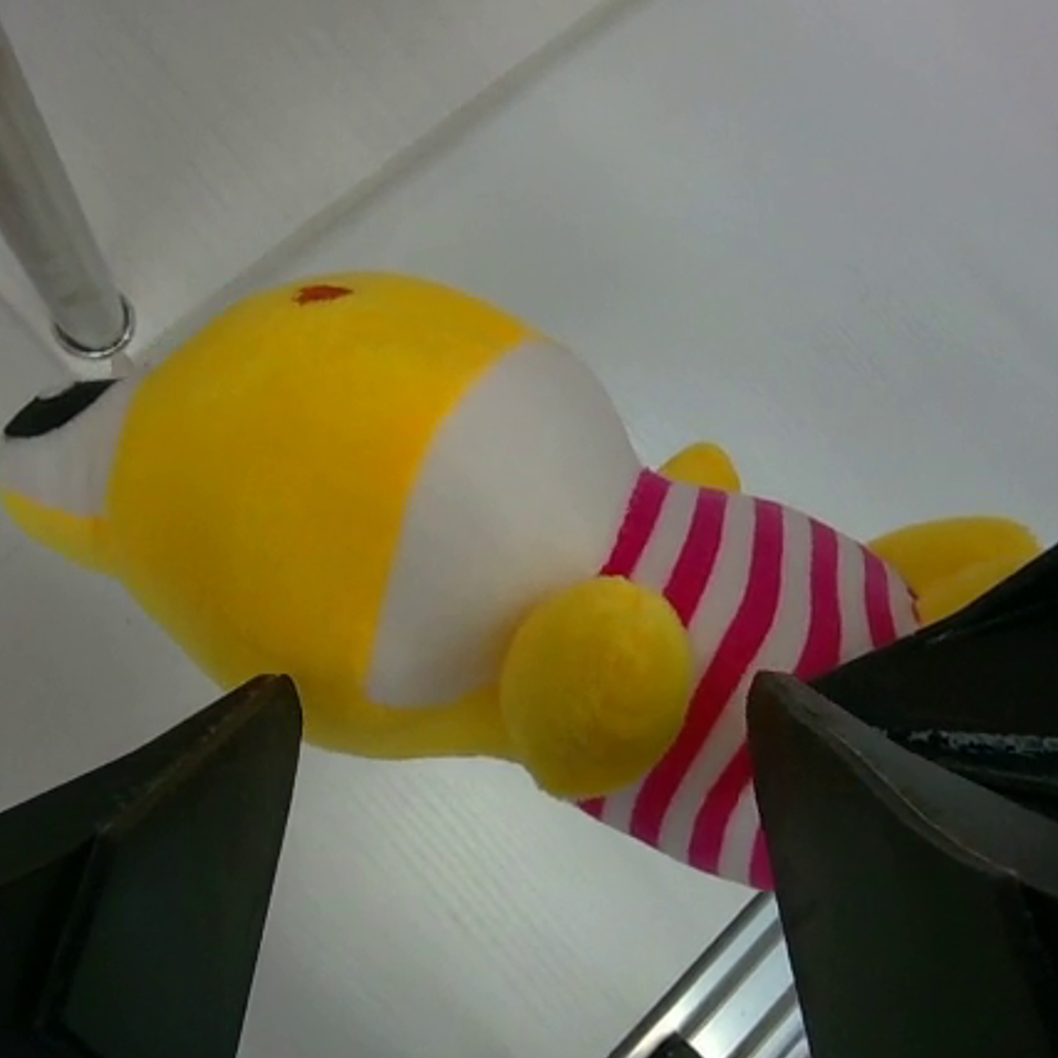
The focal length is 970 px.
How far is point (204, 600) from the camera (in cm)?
16.4
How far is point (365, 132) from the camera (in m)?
0.406
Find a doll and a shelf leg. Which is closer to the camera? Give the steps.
Doll: pixel (328, 476), depth ≈ 15.7 cm
Shelf leg: pixel (6, 157), depth ≈ 23.3 cm
Depths: 15.7 < 23.3
Closer to the camera: doll
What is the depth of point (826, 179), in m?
0.529
